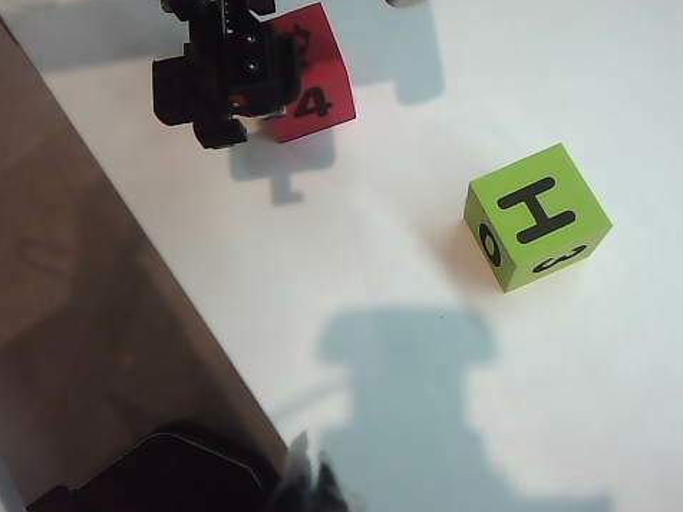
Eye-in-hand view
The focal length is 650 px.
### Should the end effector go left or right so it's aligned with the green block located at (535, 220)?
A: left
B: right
B

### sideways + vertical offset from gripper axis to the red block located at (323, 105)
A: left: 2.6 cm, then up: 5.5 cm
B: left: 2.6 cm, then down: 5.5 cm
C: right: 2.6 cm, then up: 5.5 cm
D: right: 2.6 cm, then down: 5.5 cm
B

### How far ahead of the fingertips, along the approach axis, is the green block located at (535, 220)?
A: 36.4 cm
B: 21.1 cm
B

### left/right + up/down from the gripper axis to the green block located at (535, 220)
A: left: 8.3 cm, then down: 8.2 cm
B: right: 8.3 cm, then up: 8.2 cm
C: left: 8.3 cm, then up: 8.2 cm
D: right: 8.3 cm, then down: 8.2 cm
D

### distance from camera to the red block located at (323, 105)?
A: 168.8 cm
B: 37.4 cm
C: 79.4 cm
B

